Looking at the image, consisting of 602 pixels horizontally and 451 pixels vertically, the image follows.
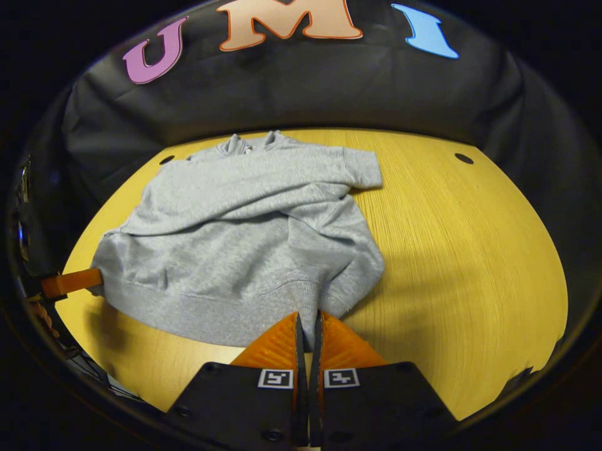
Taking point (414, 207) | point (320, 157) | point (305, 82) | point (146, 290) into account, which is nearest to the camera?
point (146, 290)

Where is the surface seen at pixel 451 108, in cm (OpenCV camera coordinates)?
(44.1, -40.9, 37.1)

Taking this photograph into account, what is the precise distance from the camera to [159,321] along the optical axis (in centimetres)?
17.2

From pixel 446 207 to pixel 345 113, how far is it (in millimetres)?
394

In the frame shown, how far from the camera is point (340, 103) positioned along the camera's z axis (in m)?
0.44

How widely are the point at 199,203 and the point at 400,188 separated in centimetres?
31.4

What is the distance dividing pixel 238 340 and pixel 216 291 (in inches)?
2.56

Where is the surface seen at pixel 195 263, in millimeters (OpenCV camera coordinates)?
(-134, 53, 227)

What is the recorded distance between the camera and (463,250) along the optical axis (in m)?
0.20

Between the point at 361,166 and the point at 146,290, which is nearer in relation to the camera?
the point at 146,290

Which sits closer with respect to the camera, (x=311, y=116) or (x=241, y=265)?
(x=241, y=265)

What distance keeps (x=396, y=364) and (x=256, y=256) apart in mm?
190

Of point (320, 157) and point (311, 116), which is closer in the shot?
point (320, 157)

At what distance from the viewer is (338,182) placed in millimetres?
264

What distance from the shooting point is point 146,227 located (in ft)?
0.89

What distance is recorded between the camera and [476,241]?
20.6 centimetres

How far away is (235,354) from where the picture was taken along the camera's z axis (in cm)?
15.1

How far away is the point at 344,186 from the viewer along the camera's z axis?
26.4cm

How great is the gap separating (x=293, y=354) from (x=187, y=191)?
1.012 feet

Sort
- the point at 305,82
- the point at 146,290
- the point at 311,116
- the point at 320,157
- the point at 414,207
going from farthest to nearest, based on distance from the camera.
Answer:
the point at 311,116, the point at 305,82, the point at 320,157, the point at 414,207, the point at 146,290

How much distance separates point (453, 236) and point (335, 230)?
170mm

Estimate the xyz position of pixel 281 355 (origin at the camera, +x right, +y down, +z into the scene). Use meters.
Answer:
(-0.011, 0.075, 0.083)

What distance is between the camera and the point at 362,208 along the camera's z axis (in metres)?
0.27
